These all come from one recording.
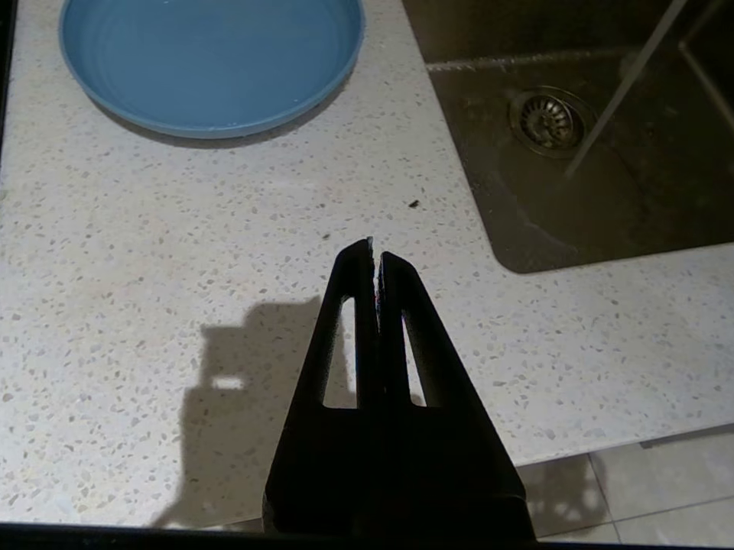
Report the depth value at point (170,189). 29.3 cm
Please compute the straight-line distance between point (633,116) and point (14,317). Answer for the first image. 69.8 cm
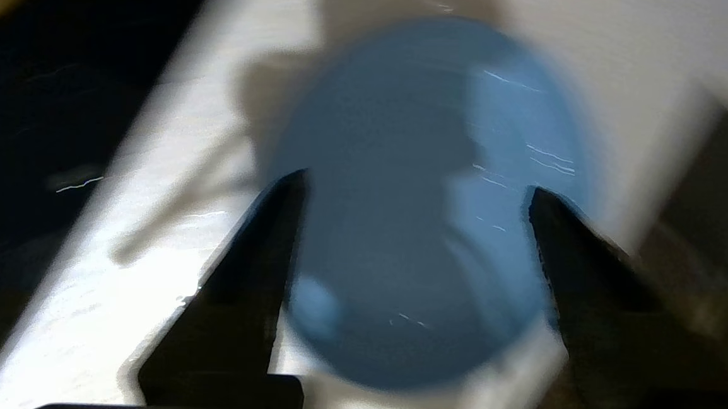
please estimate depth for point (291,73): 21.0 cm
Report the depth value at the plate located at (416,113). 23.3 cm
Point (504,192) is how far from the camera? 25.7 cm
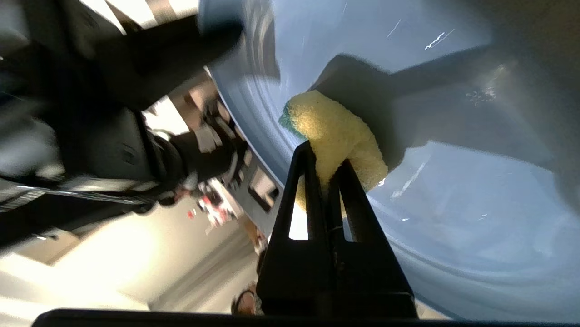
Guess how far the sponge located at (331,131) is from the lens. 12.2 cm
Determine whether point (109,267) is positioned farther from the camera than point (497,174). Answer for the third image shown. yes
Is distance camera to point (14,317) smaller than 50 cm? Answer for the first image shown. yes
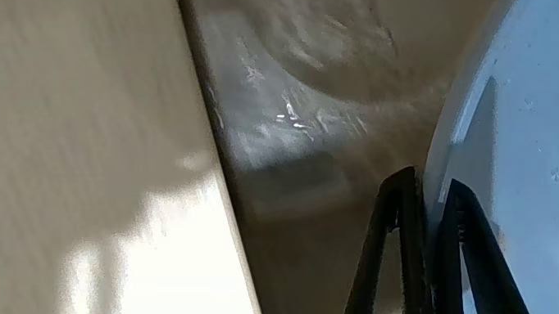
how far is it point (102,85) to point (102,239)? 6.4 cm
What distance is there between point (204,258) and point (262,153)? 5.6 cm
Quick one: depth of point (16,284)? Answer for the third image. 275.2 cm
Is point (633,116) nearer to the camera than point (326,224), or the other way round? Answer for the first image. point (326,224)
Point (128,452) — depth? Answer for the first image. 22.9 cm
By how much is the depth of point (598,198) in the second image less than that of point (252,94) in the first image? 4.6 cm
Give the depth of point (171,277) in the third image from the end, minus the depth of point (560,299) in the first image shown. -7.9 cm
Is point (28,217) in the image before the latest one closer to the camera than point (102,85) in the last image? no
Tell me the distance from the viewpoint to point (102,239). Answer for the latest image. 23.7 cm
